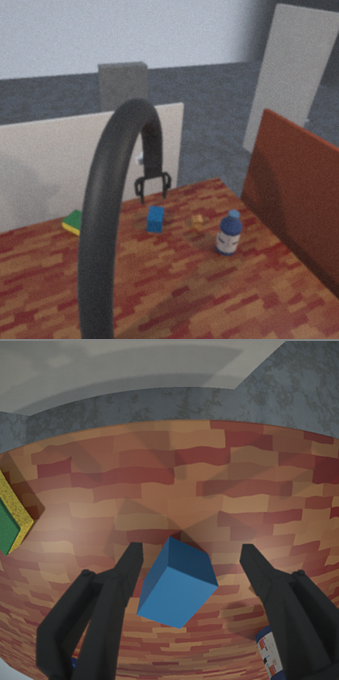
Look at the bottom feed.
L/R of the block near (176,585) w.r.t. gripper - left
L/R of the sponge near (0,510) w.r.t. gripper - left
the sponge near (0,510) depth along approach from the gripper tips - 2 cm
